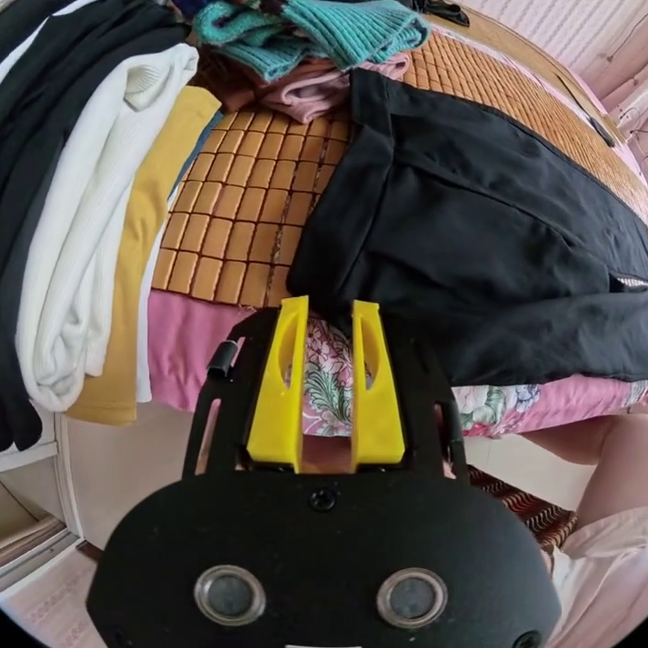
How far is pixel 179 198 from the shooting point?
238 mm

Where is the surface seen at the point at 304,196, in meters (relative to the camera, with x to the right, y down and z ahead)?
(-0.022, -0.131, 0.245)

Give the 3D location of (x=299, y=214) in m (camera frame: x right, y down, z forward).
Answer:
(-0.025, -0.109, 0.242)

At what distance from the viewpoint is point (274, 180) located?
0.246 meters

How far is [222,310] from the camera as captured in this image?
230 mm

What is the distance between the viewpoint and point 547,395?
25.5 cm

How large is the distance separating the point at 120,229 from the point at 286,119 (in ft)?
0.794

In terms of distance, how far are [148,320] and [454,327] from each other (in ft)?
0.974

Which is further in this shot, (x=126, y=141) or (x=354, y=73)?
(x=354, y=73)

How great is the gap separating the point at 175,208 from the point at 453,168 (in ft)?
1.061

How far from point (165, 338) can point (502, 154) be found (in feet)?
1.563

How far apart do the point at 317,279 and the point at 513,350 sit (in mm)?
209

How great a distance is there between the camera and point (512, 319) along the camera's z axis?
221 mm

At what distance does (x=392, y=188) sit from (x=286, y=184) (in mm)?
112

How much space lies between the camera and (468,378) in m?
0.219

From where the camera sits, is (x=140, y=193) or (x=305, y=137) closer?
(x=140, y=193)

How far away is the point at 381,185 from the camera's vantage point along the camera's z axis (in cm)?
22.9

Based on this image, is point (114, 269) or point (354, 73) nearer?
point (114, 269)

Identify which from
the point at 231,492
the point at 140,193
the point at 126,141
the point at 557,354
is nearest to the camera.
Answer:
the point at 231,492

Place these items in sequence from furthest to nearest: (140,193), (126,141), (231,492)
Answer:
1. (140,193)
2. (126,141)
3. (231,492)

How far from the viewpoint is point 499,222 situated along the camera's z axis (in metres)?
0.238

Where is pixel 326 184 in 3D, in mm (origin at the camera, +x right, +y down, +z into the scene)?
(2, -149, 248)

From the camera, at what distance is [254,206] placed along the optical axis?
0.792ft
